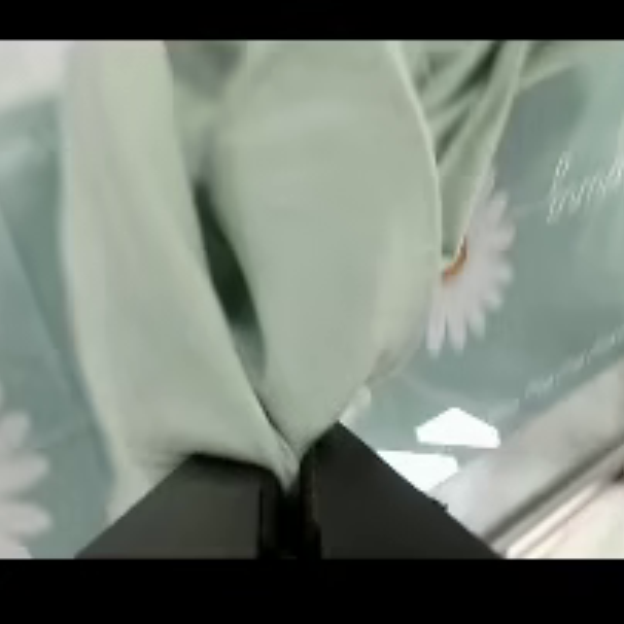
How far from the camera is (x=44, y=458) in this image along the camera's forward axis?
1.103 feet

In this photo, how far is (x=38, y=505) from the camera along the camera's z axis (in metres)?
0.34

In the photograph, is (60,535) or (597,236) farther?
(597,236)

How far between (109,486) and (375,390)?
162mm

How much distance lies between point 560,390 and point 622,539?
0.450 feet

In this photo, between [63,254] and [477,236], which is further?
[477,236]

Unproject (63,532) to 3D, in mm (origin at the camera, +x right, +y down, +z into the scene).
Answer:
(-116, 103, 344)

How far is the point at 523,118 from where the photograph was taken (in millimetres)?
482

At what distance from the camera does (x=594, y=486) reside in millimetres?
536

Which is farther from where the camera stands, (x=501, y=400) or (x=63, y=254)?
(x=501, y=400)

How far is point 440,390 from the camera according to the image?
463mm

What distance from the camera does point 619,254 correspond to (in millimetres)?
550

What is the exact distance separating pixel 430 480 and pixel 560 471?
121 millimetres

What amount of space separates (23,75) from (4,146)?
3.1 centimetres

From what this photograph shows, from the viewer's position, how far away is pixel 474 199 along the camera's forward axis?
18.35 inches

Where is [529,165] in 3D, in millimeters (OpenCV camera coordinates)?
(143, -96, 489)

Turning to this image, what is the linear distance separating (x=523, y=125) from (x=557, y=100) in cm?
3.6

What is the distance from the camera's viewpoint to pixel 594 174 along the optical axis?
1.730 feet

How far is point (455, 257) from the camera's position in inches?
17.98

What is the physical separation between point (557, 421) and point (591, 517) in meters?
0.08

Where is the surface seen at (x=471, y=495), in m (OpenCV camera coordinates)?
(0.103, 0.119, 0.481)
